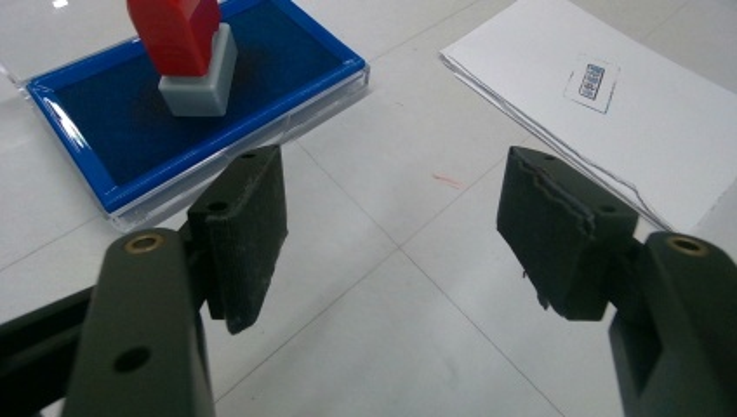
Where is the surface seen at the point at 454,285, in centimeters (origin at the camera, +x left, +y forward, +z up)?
(-3.6, 15.2, -3.2)

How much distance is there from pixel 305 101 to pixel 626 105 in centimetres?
17.1

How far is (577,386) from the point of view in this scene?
5.39 inches

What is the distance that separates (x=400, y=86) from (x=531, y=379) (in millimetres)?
151

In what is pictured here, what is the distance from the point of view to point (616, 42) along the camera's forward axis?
228 mm

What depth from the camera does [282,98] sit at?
175 mm

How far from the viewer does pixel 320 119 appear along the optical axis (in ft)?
0.62

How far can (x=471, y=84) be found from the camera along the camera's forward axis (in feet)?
0.68

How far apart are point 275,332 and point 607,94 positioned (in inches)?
8.18

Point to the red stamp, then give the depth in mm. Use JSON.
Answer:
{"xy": [179, 30], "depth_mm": 136}

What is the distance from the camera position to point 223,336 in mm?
138

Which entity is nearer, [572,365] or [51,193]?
[572,365]

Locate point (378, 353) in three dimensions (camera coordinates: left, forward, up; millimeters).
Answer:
(-4, 138, -54)

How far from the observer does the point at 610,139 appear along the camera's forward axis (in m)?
0.19

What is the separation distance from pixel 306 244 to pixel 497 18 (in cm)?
18.8

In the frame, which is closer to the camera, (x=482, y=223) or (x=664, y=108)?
(x=482, y=223)

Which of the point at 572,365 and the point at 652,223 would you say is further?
the point at 652,223

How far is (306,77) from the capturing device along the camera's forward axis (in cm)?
18.4
